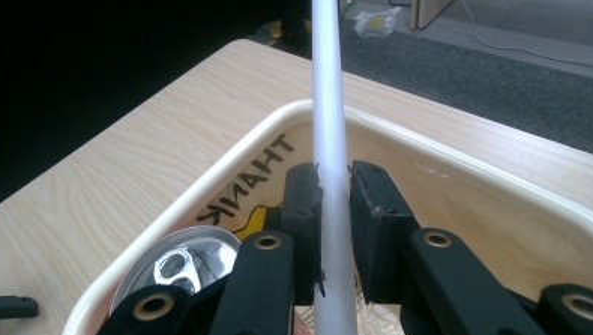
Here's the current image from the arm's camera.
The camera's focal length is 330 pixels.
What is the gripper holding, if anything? It's holding a long, plain white stick or tube.
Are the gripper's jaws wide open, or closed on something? The jaws are closed on something.
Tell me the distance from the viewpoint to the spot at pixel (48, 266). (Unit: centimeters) ~32.8 cm
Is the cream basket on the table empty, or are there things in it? There are things in the basket.
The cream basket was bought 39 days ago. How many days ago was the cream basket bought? It was bought 39 days ago.
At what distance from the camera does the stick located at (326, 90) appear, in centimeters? ~11.6 cm
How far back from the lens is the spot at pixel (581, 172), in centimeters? ~28.1 cm
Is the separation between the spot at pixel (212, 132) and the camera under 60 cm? yes
